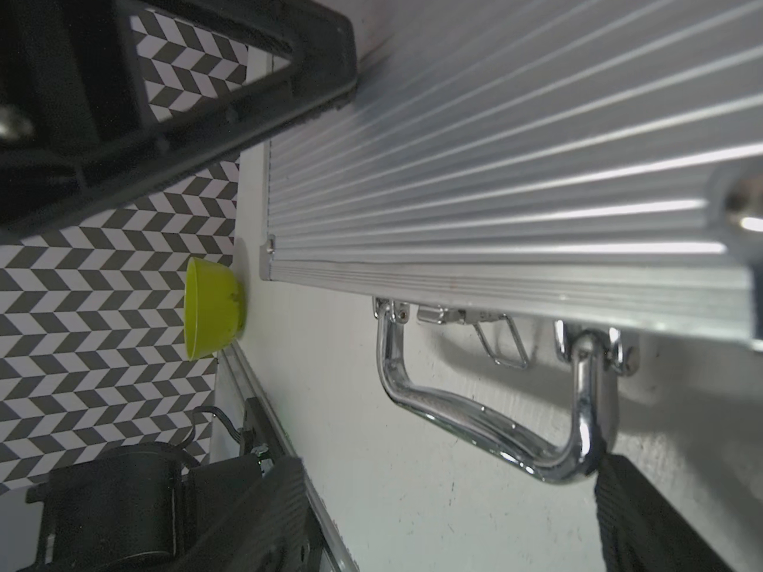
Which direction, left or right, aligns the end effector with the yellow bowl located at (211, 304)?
Left.

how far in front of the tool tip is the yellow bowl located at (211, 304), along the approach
11.4 inches.

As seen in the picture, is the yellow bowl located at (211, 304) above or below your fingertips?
Above.

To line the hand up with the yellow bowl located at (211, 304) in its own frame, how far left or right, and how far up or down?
8.8 inches left / 6.3 inches down.

